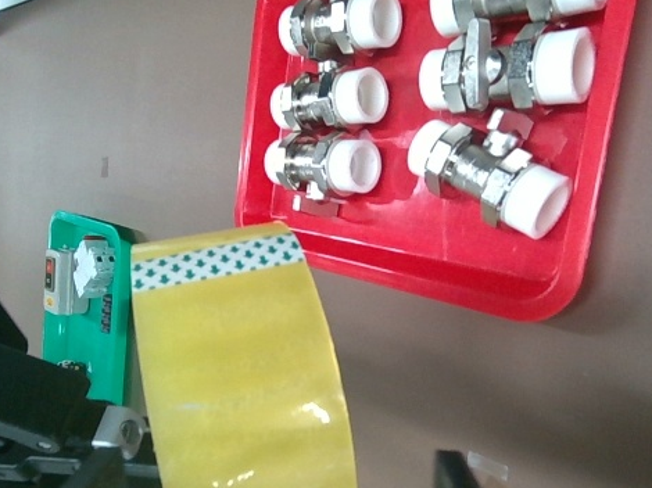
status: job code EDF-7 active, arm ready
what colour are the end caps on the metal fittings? white
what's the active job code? EDF-7
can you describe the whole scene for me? a red tray holding metal valve fittings with white ends sits on a brownish-grey surface, with a big roll of yellowish tape in front of it. off to the left there's a smaller green tray with a few small parts in it. some dark gripper parts show at the bottom edge.
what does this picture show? a roll of yellow tape near a red tray of metal valves and a small green tray of parts on a plain surface.
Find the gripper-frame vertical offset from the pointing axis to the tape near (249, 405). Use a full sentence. On the wrist cam picture, the tape near (249, 405) is away from where the fingers aim, vertically, by 25 mm up.
